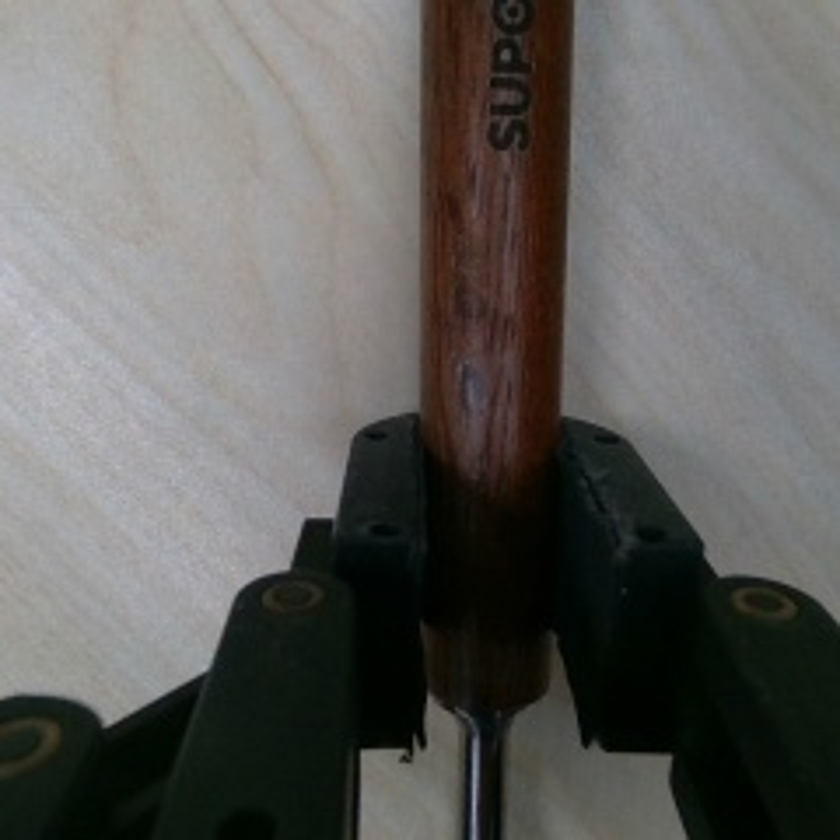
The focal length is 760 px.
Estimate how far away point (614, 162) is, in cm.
10.5
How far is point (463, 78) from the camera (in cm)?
7.3
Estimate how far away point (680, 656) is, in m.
0.069
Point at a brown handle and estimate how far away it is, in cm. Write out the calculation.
Pixel: (498, 264)
Edges: (421, 358), (561, 358)
Apparent size = 561 − 421 = 140 px
True size ≈ 1.5 cm
Depth = focal length × true size / apparent size = 760 × 1.5 / 140 = 8.1 cm
